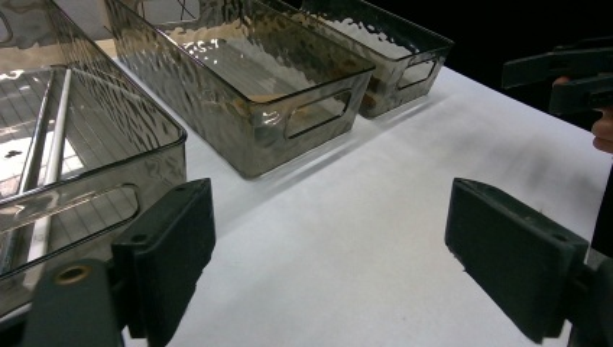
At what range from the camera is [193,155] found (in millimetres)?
278

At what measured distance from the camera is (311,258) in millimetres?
225

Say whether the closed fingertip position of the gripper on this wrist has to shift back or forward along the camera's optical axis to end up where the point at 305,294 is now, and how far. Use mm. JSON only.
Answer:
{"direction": "forward", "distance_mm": 91}

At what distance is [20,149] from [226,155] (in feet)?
0.51

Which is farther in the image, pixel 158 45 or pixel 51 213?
pixel 158 45

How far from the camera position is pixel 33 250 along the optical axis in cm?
18.2

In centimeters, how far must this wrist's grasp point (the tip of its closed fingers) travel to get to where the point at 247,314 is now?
11.7

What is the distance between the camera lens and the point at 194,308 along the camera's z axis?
185 mm

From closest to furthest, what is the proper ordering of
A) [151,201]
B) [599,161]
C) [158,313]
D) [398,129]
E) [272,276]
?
[158,313] → [151,201] → [272,276] → [398,129] → [599,161]

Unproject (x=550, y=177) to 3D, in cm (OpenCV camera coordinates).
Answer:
(28.4, 0.3, 36.2)

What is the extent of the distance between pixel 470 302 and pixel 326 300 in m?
0.11

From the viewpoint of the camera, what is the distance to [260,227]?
9.29 inches

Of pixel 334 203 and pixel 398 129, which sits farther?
pixel 398 129

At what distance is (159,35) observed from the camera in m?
0.27

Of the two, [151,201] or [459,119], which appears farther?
[459,119]

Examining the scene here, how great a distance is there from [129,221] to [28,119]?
17.6 centimetres

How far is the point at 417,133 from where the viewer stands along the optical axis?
1.231 feet

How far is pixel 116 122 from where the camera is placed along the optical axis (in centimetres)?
27.2

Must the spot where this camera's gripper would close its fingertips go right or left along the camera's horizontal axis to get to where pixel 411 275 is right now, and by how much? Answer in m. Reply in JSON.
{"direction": "right", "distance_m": 0.068}

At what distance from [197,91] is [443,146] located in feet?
0.90

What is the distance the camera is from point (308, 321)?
0.19 meters

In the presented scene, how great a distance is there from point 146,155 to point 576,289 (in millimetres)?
175

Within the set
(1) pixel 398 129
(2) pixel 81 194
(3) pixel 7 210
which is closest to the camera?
(3) pixel 7 210

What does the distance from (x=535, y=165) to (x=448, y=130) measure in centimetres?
10.8

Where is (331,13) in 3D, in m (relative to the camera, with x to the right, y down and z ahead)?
(0.044, -0.275, 0.534)

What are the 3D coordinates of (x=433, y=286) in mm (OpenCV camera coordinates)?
(92, 82, 227)

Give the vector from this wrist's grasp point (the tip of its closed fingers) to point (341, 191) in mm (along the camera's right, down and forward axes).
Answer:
(22, 8, 167)
